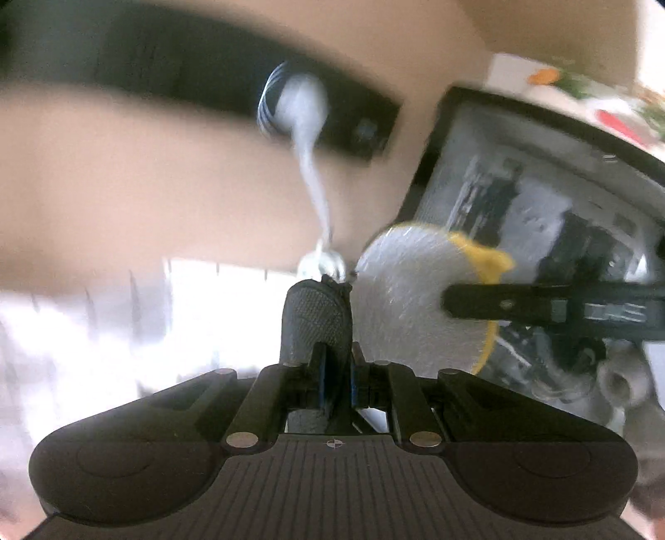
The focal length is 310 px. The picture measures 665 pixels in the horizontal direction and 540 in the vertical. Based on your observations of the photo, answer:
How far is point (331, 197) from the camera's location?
312 mm

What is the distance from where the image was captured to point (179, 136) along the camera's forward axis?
193 millimetres

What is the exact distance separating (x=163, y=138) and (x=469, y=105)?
0.28 meters

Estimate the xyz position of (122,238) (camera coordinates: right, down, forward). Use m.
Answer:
(-0.164, -0.028, 0.202)

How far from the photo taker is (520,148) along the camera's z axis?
22.3 cm

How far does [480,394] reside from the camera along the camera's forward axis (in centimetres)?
7.8

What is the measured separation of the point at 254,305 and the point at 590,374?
31.9 cm

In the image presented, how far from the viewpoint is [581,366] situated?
0.618 ft

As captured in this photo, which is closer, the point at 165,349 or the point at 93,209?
the point at 93,209

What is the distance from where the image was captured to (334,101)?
0.24 m

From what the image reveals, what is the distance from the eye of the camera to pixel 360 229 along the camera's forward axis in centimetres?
35.7

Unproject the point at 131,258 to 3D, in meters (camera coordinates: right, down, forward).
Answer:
(-0.162, -0.012, 0.214)

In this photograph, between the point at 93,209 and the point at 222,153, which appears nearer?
the point at 93,209

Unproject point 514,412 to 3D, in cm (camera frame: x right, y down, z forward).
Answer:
(4.7, 3.5, 6.4)

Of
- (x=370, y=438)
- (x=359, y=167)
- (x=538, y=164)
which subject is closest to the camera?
(x=370, y=438)

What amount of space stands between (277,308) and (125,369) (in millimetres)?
167

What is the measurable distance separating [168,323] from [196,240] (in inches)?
3.27

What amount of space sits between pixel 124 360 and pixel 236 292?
0.423ft

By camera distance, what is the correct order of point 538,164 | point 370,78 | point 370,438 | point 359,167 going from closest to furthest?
point 370,438 → point 538,164 → point 370,78 → point 359,167

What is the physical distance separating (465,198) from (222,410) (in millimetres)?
266

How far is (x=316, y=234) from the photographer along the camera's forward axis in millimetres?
320

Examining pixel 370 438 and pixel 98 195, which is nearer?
pixel 370 438

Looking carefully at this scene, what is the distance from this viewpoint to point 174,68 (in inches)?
5.97
